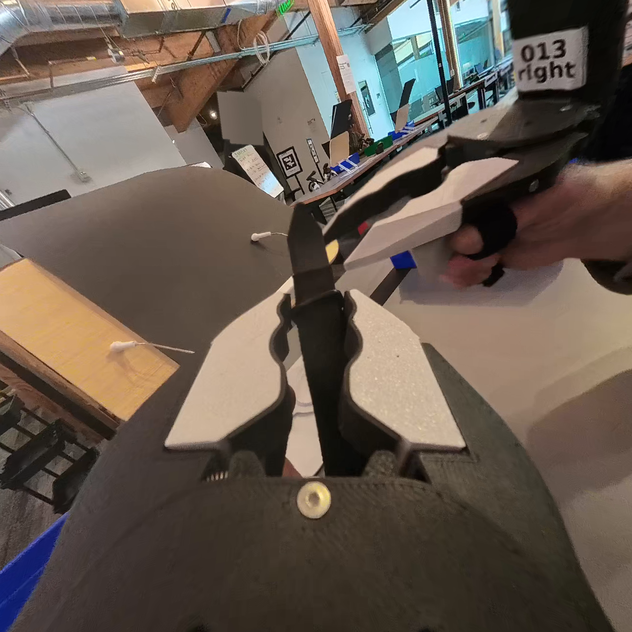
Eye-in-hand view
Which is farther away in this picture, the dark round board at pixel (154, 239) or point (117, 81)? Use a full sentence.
From the camera's viewpoint, the farther of the dark round board at pixel (154, 239) and point (117, 81) is point (117, 81).
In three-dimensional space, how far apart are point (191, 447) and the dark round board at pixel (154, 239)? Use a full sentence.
The distance of point (191, 447) from the dark round board at pixel (154, 239) is about 0.324m.
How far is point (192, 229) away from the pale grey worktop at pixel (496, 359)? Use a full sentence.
The 3D distance between point (192, 229) and the pale grey worktop at pixel (496, 359) comes to 0.404m.
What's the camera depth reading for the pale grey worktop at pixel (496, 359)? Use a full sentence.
The depth of the pale grey worktop at pixel (496, 359) is 0.311m.
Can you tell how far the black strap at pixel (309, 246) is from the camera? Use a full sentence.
From the lens, the black strap at pixel (309, 246) is about 0.134m away.
